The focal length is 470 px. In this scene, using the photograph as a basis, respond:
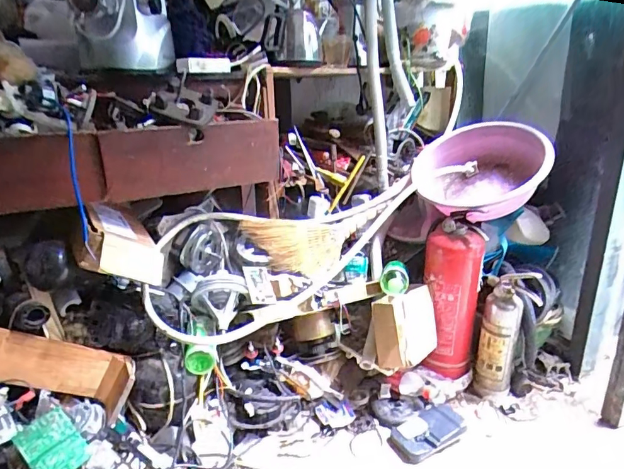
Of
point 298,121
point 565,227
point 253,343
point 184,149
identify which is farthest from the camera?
point 298,121

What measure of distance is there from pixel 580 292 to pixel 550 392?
29.2 centimetres

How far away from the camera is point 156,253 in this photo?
3.402 ft

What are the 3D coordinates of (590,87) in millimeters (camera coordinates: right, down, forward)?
(827, -435, 1410)

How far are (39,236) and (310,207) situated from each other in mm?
686

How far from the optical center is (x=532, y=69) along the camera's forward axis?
1.370 metres

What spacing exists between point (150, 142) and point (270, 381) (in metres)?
0.627

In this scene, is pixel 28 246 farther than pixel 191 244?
No

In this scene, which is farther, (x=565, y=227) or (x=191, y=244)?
(x=565, y=227)

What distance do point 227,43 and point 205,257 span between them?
0.587m

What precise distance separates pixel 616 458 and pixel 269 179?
105.5cm

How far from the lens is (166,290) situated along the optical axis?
44.74 inches

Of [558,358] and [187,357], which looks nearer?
[187,357]

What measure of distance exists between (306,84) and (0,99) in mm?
1001

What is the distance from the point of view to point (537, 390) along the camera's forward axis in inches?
50.48

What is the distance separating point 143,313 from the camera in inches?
41.74

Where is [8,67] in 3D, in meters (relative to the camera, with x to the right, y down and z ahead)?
(-0.588, -0.323, 0.913)

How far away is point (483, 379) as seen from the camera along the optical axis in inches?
49.57

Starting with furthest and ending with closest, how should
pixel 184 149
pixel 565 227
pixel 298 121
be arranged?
pixel 298 121
pixel 565 227
pixel 184 149

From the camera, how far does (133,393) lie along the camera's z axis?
1.048 metres

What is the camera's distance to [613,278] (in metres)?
1.254

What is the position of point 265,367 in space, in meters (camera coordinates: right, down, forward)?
(-0.116, 0.331, 1.165)

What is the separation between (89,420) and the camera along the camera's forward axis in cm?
97.5
